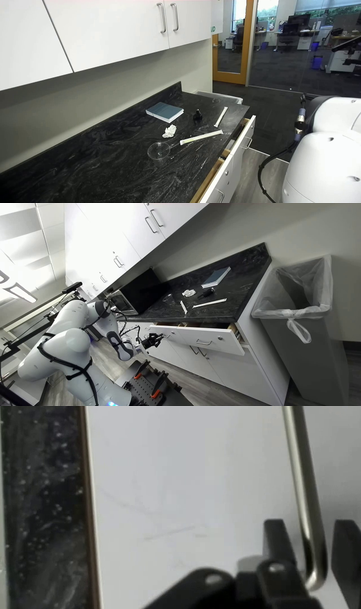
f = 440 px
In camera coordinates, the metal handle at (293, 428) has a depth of 14.9 cm.
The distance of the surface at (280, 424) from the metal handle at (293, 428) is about 3.1 cm.
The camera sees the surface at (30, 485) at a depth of 22.2 cm.
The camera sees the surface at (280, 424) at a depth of 17.9 cm.
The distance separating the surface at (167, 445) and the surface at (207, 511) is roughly 3.1 cm.
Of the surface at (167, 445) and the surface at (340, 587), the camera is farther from the surface at (167, 445).
